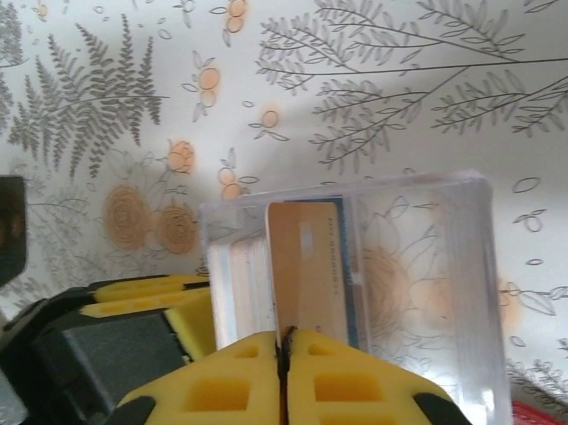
Please tell me the depth of the spot at [431, 294] as seen from the camera. Tell me briefly. -> 15.6 centimeters or so.
depth of the spot at [167, 78]
Tell me briefly. -> About 21.2 centimeters.
Which of these two is further from the camera: the spot at [487, 408], the spot at [564, 10]? Tell me briefly. -> Farther: the spot at [487, 408]
The spot at [460, 302] nearer to the lens than the spot at [295, 369]? -> nope
Say the depth of the spot at [418, 324]. Tell me briefly. -> The camera is 15.9 centimeters from the spot at [418, 324].
The spot at [564, 10] is how far from the spot at [418, 324]? Tell me briefly. -> Around 12.3 centimeters.
